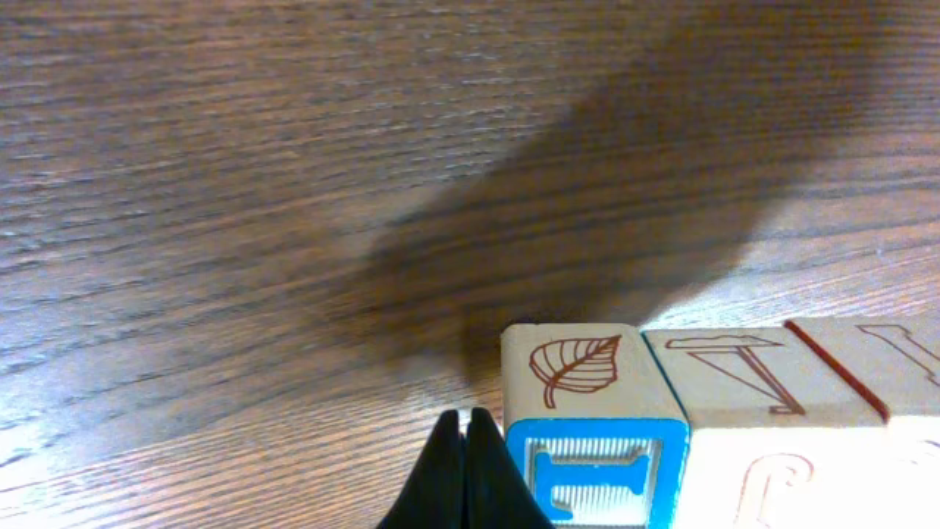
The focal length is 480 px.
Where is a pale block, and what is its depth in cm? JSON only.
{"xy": [595, 420], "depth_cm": 7.7}
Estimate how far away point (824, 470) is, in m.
0.08
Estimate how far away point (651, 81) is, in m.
0.10
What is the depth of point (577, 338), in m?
0.10
